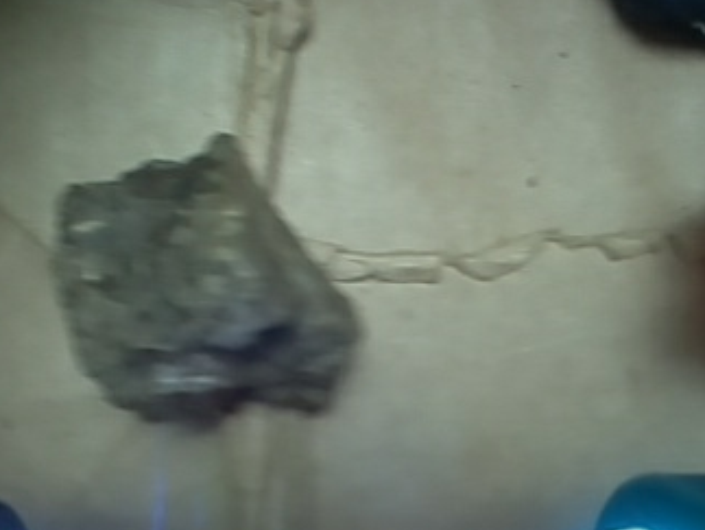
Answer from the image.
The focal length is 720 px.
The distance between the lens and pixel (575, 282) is 109 mm.
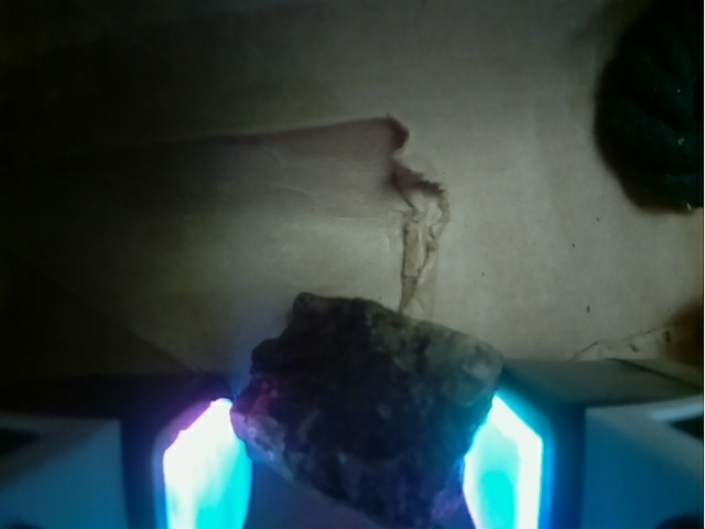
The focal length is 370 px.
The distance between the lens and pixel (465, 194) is 74 mm.
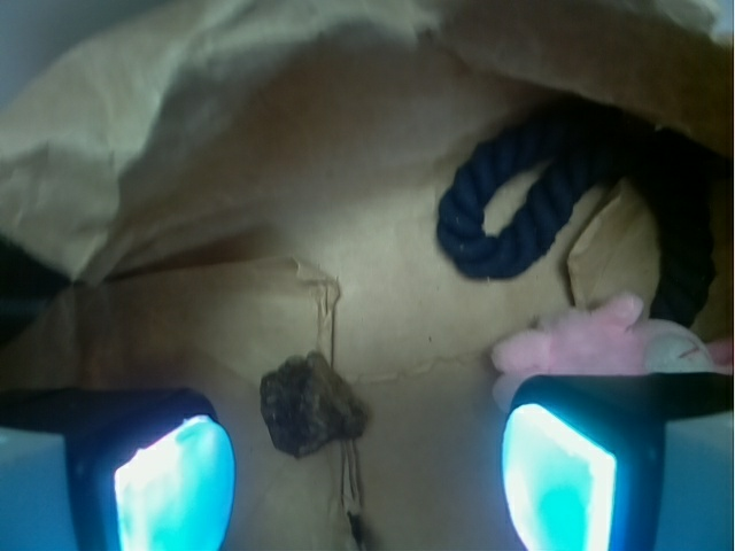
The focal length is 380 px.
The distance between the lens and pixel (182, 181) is 130 mm.
